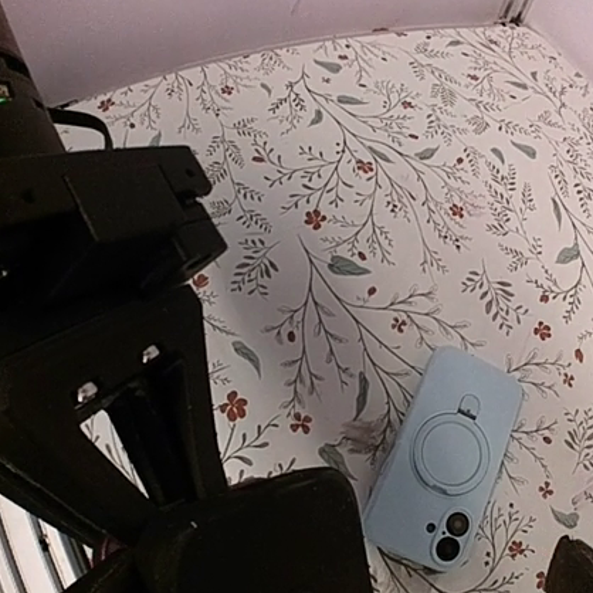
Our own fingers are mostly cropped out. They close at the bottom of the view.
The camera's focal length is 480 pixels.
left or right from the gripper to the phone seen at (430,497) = Right.
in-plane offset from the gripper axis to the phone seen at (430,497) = 5.7 centimeters to the right / 13.7 centimeters down.
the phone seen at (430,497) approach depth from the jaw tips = 16.3 centimeters.
